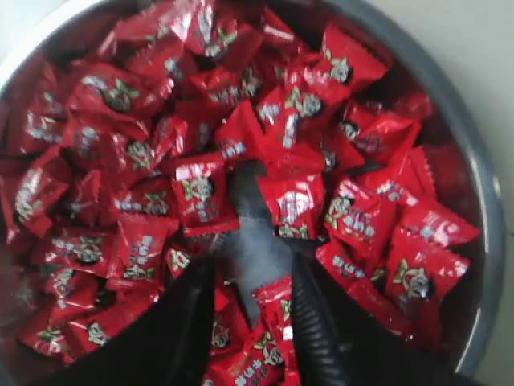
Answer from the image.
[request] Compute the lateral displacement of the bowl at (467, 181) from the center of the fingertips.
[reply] right by 7.7 cm
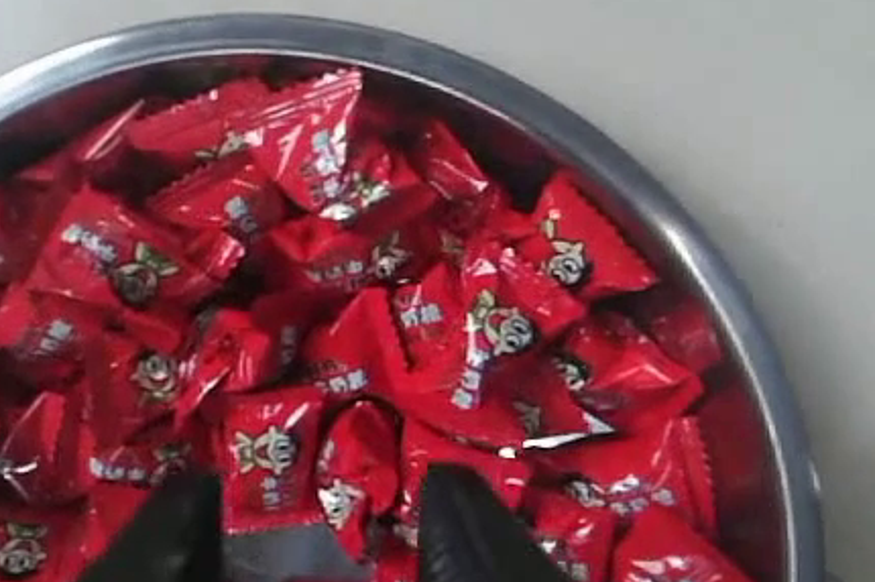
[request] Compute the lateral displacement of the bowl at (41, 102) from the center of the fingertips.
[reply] left by 5.9 cm
